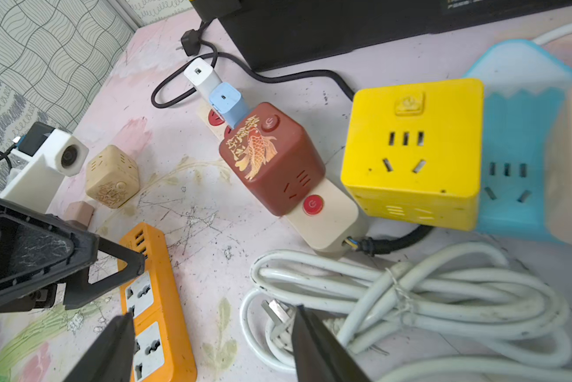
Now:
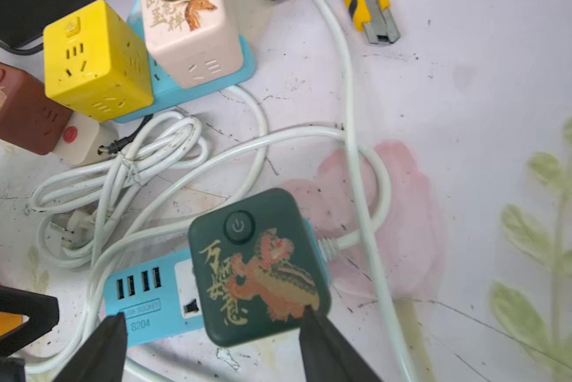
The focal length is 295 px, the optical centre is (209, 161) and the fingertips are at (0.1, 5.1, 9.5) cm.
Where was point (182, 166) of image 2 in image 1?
[502, 350]
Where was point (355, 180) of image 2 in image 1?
out of view
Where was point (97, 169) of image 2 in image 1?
[347, 272]
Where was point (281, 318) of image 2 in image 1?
out of view
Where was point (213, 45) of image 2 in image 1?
out of view
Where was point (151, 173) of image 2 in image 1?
[439, 328]
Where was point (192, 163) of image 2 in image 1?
[525, 356]
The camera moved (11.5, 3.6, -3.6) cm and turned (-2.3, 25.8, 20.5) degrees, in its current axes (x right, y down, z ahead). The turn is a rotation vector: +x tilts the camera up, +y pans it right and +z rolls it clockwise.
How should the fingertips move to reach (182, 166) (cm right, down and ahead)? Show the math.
In image 1: (502, 350)
Lens distortion: small
With the camera's turn undone = (502, 350) rotated by (2.3, -25.8, -20.5) degrees = (339, 224)
Disparity in x = 339 - 182 = 157 px
Pixels from centre = 339 - 209 = 130 px
Depth = (focal length · move right - pixels from centre · move ahead) / disparity = (295 · 11.5 - 130 · (-3.6)) / 157 = (3392.5 - (-468)) / 157 = 3860.5 / 157 = 24.6 cm
Right of the camera = (x - centre x) · depth / focal length = (182 - 209) · 24.6 / 295 = -2.3 cm
Down from the camera = (y - centre y) · depth / focal length = (166 - 161) · 24.6 / 295 = 0.4 cm
From the fingertips = (right, down, depth) - fingertips = (-2.3, 0.4, 24.6) - (0.1, 5.1, 9.5) = (-2.4, -4.7, 15.1) cm
Between the fingers? no
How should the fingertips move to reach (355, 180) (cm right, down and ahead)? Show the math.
In image 1: out of view, so can't triangulate
Depth ≈ 20.1 cm
Right of the camera = (x - centre x) · depth / focal length = (355 - 209) · 20.1 / 295 = 9.9 cm
Down from the camera = (y - centre y) · depth / focal length = (180 - 161) · 20.1 / 295 = 1.3 cm
From the fingertips = (right, down, depth) - fingertips = (9.9, 1.3, 20.1) - (0.1, 5.1, 9.5) = (9.8, -3.8, 10.6) cm
Between the fingers? no
